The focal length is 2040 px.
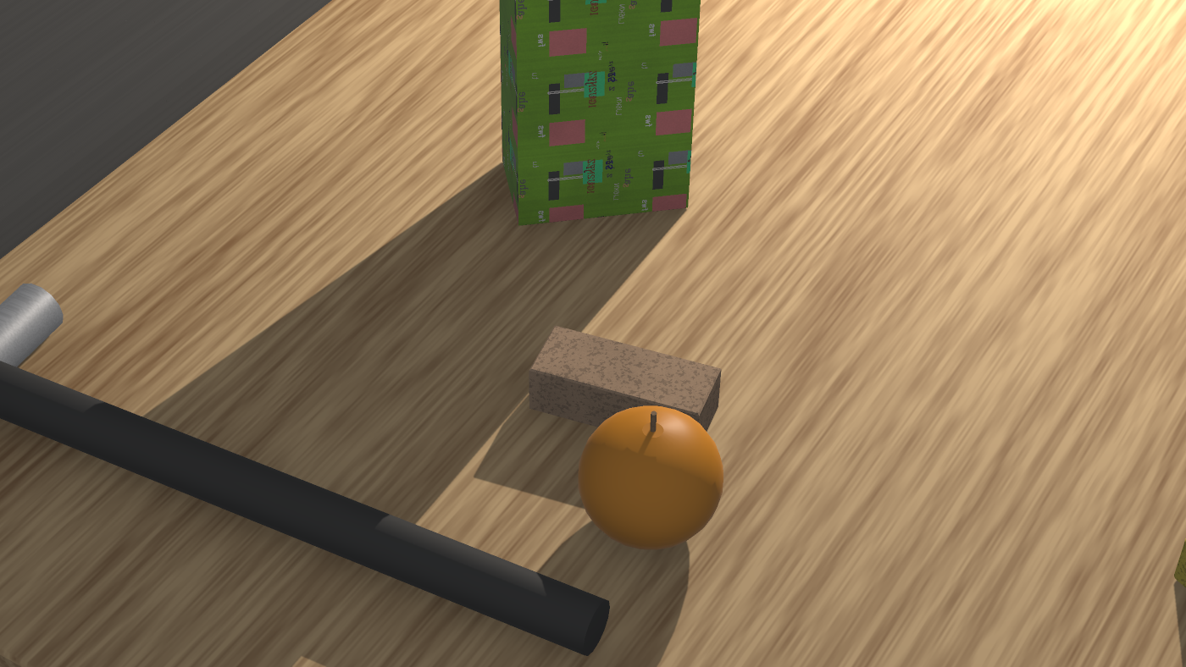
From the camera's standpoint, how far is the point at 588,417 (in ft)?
3.101

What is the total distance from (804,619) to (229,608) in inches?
9.58

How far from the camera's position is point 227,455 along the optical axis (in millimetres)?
896

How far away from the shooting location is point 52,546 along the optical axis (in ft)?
2.918

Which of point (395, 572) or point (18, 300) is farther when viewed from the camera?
point (18, 300)

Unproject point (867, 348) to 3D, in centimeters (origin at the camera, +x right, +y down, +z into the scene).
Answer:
(13.3, 0.7, 99.1)

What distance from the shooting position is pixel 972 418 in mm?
956

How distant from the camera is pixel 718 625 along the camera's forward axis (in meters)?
0.863

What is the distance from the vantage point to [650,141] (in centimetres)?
103.3

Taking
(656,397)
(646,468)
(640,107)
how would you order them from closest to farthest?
(646,468)
(656,397)
(640,107)

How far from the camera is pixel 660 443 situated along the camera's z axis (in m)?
0.861

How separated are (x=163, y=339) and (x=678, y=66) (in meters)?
0.283

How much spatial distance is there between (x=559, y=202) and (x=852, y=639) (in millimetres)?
301

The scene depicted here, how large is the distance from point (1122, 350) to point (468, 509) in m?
0.331

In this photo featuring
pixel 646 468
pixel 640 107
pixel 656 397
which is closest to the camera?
pixel 646 468

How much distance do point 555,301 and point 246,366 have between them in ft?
0.507

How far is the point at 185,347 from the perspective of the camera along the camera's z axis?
3.227 feet

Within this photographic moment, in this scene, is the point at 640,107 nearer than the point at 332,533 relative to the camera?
No

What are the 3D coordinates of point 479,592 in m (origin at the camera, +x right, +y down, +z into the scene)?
(-0.047, 0.108, 0.848)

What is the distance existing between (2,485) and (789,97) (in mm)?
481

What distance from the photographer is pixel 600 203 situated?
1.054 meters

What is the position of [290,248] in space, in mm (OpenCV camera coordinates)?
(-154, -43, 1039)
